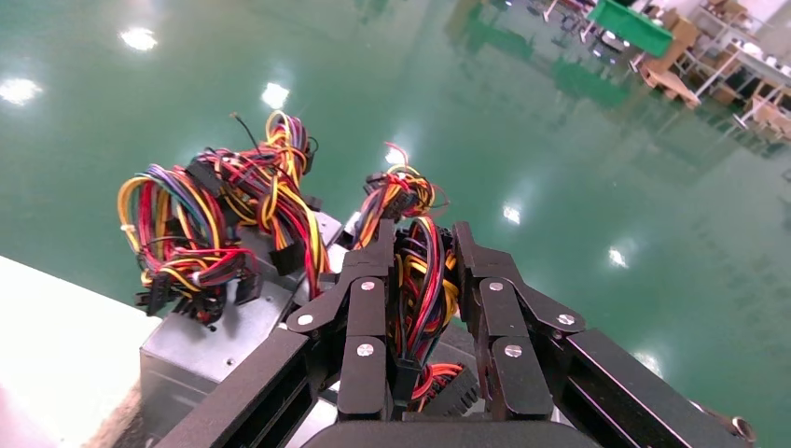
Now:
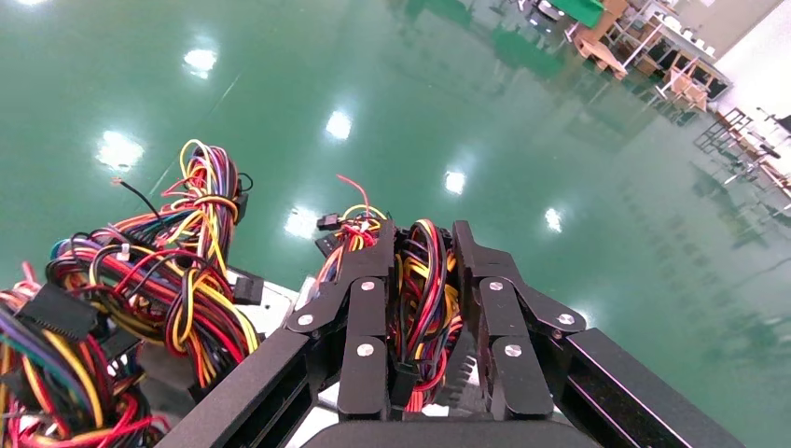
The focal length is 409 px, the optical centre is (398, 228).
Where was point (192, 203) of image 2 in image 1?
[275, 151]
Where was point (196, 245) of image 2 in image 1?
[276, 174]
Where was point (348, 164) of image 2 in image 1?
hidden
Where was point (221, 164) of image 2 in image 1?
[297, 129]
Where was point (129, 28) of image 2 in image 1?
[225, 66]
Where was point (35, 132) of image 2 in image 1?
[148, 148]
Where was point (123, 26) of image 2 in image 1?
[220, 64]
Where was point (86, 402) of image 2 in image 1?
[206, 239]
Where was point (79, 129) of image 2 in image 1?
[180, 147]
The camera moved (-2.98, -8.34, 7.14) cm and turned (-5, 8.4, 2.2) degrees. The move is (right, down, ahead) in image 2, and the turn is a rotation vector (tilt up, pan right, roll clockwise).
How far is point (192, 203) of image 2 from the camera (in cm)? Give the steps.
Match in image 1: (275, 151)
Lens distortion: small
Without the rotation = (275, 151) rotated by (5, -8.4, -2.2) degrees = (199, 114)
Shift in y = 114 − 203 = -89 px
Pixels from centre = 114 − 228 = -114 px
Depth = (focal length × move down − pixels from centre × move ahead) / shift = (409 × (-8.34) − (-114) × 7.14) / (-89) = (-3411.06 − (-813.96)) / (-89) = -2597.1 / (-89) = 29.2 cm
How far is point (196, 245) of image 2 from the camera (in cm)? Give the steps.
Match in image 1: (276, 174)
Lens distortion: small
Without the rotation = (276, 174) rotated by (5, -8.4, -2.2) degrees = (202, 139)
Shift in y = 139 − 245 = -106 px
Pixels from centre = 139 − 228 = -89 px
Depth = (focal length × move down − pixels from centre × move ahead) / shift = (409 × (-8.34) − (-89) × 7.14) / (-106) = (-3411.06 − (-635.46)) / (-106) = -2775.6 / (-106) = 26.2 cm
